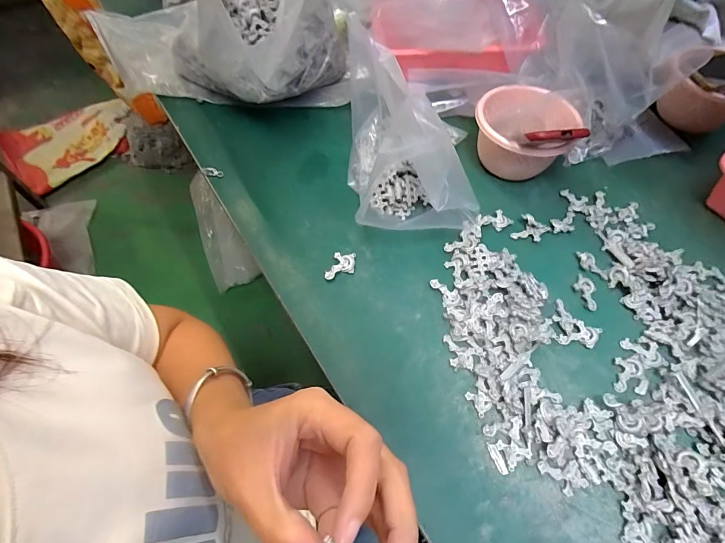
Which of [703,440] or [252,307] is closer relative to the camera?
[703,440]

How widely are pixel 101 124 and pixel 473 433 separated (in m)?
1.985

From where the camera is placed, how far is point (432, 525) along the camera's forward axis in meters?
0.354

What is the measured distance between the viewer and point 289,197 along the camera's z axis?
1.916 feet

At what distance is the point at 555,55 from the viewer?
59.2 cm

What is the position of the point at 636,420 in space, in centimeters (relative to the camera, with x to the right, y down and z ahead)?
(28.8, 15.6, 39.5)

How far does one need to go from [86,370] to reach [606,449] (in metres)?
0.464

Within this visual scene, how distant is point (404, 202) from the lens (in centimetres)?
55.8

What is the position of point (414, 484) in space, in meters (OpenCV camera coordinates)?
(0.051, 0.210, 0.370)

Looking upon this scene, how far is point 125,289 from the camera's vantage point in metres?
0.339

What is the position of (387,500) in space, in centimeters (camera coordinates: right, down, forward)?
(1.0, 9.8, 16.0)

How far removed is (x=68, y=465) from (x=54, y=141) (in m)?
2.054

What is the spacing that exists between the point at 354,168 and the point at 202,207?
949mm

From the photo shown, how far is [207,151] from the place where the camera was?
0.651m

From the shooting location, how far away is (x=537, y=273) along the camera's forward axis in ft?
1.701

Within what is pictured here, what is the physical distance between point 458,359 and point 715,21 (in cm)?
77.1

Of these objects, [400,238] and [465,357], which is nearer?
[465,357]

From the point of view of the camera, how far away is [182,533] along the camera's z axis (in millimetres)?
217

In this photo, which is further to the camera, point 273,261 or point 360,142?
point 360,142

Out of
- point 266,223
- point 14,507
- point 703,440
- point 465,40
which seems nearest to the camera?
point 14,507

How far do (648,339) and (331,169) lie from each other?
49.4 centimetres

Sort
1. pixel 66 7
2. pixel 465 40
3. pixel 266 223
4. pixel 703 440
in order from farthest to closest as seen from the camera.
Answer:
pixel 66 7
pixel 465 40
pixel 266 223
pixel 703 440

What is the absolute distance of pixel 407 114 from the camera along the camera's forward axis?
453 millimetres
